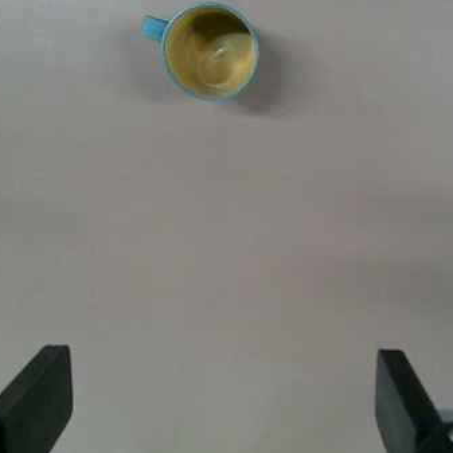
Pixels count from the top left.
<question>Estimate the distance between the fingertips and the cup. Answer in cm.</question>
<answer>41.6 centimetres</answer>
